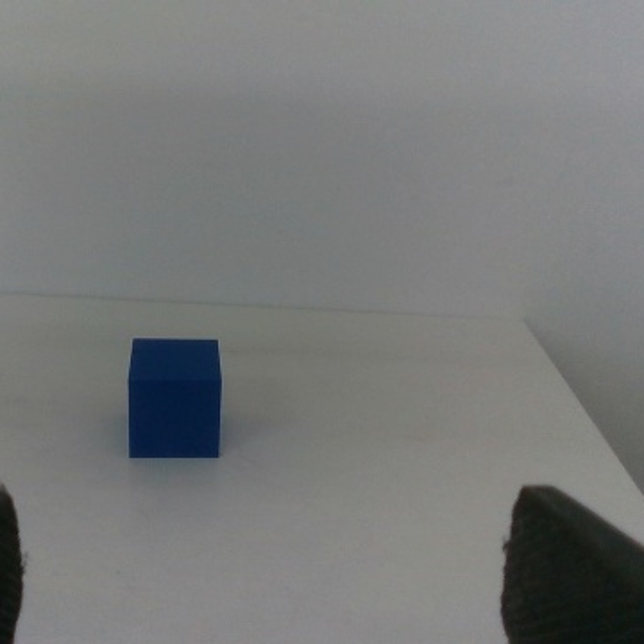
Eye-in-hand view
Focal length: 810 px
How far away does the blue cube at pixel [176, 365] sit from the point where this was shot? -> around 0.445 meters
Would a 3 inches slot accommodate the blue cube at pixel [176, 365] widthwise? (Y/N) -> Y
